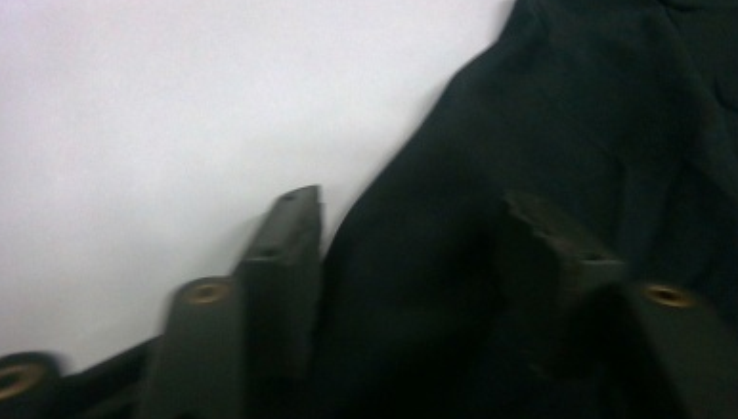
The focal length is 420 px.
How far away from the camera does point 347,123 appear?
4.95 inches

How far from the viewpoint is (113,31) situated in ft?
0.438

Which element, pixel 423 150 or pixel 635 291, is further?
pixel 423 150

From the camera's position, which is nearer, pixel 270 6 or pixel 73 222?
pixel 73 222

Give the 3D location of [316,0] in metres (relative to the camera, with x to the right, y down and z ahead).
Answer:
(-0.019, -0.076, 0.151)

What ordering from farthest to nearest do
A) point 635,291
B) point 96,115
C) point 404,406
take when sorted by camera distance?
point 96,115
point 404,406
point 635,291

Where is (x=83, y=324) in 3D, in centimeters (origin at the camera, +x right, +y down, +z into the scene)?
(-6.4, 2.6, 9.2)

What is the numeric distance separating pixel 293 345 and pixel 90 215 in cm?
6.6

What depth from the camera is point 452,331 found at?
96 mm

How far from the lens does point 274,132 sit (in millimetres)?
121

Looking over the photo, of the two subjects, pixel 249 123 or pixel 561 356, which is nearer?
pixel 561 356

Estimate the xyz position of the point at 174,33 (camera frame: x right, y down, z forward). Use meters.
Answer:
(-0.064, -0.058, 0.136)

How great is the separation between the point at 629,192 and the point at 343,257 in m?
0.094

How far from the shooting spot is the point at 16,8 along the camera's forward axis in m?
0.133

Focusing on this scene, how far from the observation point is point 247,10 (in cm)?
14.4

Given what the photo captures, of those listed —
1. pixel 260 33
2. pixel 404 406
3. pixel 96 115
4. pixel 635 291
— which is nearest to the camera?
pixel 635 291

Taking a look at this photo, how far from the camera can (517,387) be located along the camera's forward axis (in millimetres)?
93

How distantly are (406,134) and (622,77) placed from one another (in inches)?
3.73

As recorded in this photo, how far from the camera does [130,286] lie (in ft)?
0.317

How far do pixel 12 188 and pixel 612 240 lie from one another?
162mm

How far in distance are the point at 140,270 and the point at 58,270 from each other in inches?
0.72

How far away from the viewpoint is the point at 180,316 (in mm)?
64

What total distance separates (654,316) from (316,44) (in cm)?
12.2
